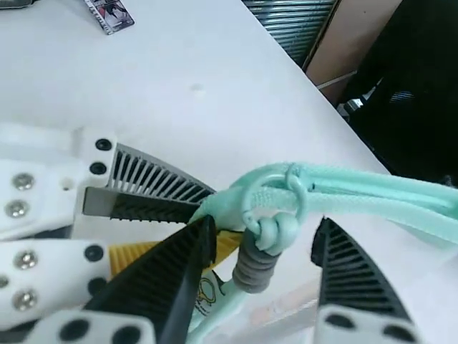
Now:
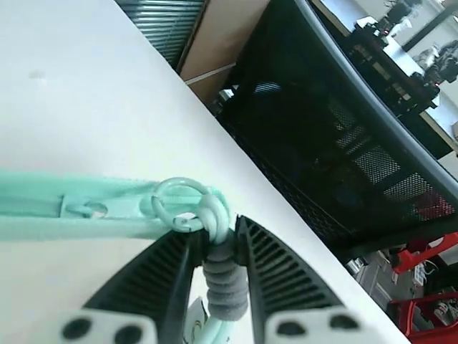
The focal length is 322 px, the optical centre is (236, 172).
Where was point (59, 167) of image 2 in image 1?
[238, 173]
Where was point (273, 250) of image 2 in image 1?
on the gripper
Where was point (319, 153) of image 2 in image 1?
out of view
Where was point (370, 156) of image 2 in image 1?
out of view
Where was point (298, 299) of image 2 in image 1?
on the gripper
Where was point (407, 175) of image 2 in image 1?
out of view
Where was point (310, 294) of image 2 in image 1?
on the gripper
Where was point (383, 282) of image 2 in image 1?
out of view
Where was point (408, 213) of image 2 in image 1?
out of view
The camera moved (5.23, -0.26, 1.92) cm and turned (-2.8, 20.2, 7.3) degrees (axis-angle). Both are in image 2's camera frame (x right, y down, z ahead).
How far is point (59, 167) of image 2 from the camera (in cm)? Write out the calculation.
Same point in image 1: (238, 173)
Lens distortion: small
Without the rotation = (238, 173) rotated by (2.8, -20.2, -7.3) degrees = (119, 164)
Parallax in x = 119 − 59 = 60 px
Pixels from centre = 119 − 236 = -117 px
Depth = (focal length × move right − pixels from centre × move ahead) / parallax = (322 × 5.23 − (-117) × 1.92) / 60 = (1684.06 − (-224.64)) / 60 = 1908.7 / 60 = 31.8 cm
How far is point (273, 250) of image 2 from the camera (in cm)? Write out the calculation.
Same point in image 1: it moves with the camera, so can't triangulate
Depth by eye ≈ 10.8 cm
